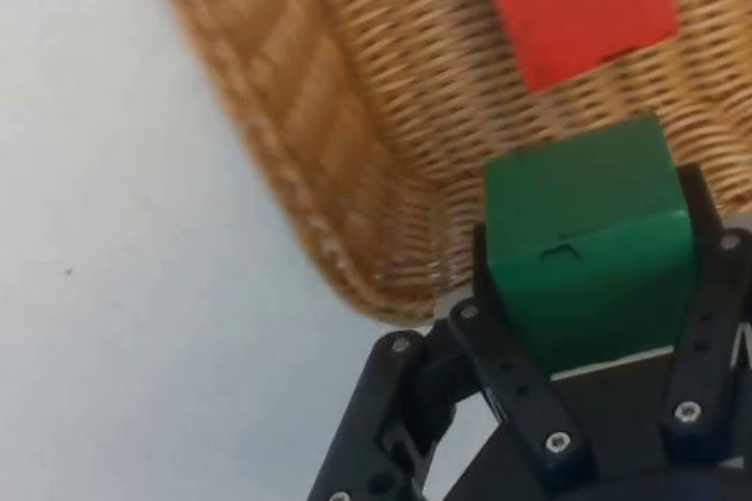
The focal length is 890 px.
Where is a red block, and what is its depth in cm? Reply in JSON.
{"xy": [565, 30], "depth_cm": 27.2}
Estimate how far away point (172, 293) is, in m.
0.420
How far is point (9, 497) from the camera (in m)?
0.515
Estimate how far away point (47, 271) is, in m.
0.410
